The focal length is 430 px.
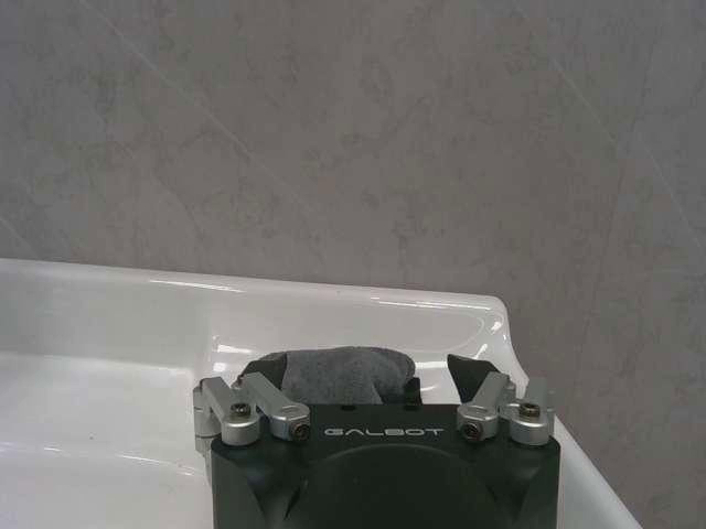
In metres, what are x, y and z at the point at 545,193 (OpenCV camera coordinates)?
(0.152, -0.056, 0.323)

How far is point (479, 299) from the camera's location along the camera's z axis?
32.9 centimetres

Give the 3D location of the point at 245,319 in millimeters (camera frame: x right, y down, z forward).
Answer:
(-72, 38, 317)

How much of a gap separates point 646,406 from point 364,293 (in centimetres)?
27.3

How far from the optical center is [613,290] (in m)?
0.343

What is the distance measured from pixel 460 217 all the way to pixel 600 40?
15.2cm

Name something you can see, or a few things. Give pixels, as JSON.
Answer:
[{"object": "towel", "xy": [337, 375]}]

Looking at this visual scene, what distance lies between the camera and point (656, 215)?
0.326 metres

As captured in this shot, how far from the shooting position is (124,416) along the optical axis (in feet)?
0.913

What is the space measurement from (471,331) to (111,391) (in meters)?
0.257

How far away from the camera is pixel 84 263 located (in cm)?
33.7

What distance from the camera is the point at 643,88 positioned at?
11.84 inches

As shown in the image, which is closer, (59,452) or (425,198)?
(59,452)

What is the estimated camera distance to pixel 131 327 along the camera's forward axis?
0.320 m

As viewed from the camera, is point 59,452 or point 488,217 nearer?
point 59,452

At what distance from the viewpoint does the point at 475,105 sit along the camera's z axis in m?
0.305

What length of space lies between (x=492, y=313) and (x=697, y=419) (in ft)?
0.764
